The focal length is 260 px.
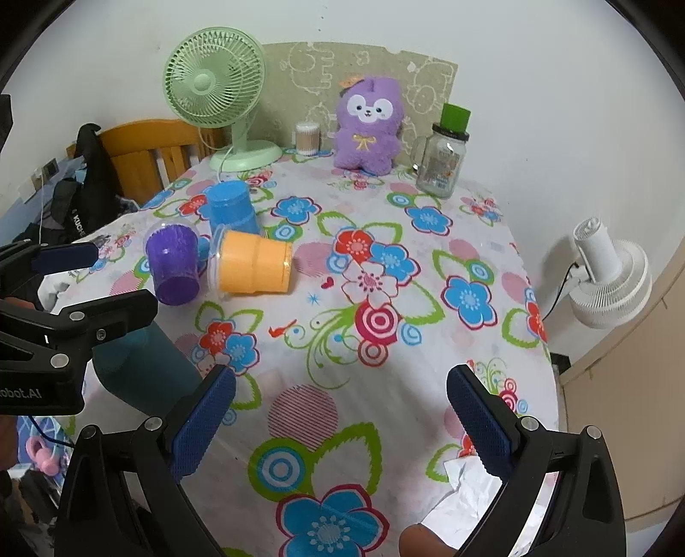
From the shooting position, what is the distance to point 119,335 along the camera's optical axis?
0.268 feet

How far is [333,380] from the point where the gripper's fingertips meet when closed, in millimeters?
103

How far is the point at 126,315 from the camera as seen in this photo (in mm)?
88

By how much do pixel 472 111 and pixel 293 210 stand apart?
0.45 meters

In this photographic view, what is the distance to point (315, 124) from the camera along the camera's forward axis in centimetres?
51.0

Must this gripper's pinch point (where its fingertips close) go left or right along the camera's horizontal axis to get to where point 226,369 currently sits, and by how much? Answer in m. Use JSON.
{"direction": "left", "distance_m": 0.049}

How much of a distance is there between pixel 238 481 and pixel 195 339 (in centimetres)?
14.4

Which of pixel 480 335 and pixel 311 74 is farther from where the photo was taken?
pixel 311 74

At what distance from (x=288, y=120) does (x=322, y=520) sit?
2.346 feet

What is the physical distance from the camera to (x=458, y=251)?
358 millimetres

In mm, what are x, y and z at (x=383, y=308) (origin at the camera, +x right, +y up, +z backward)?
(46, -17, -279)

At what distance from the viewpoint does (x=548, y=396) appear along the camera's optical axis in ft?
0.70

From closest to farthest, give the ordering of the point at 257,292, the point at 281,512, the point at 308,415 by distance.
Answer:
1. the point at 281,512
2. the point at 308,415
3. the point at 257,292

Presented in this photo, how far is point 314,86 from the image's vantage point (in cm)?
46.0

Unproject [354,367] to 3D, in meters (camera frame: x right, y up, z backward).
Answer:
(0.013, -0.067, -0.233)

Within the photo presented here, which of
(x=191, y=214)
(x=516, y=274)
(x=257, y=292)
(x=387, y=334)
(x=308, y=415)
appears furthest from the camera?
(x=191, y=214)

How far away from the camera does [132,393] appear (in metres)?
0.12

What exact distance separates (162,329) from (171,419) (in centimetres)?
21.9

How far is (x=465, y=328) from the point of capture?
0.27m

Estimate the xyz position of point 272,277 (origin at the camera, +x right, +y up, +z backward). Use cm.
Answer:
(-6.6, 1.5, -25.1)

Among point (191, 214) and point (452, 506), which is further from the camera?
point (191, 214)

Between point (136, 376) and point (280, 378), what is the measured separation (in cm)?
12.7

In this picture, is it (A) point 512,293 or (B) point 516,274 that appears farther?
(B) point 516,274

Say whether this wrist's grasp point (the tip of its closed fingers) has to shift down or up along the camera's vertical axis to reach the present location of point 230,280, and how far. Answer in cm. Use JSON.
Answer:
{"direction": "up", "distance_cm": 4.8}

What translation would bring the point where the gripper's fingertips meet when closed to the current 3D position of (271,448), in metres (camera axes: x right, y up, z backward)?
(-0.056, -0.087, -0.050)

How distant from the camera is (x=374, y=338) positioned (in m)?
0.26

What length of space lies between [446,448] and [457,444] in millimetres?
11
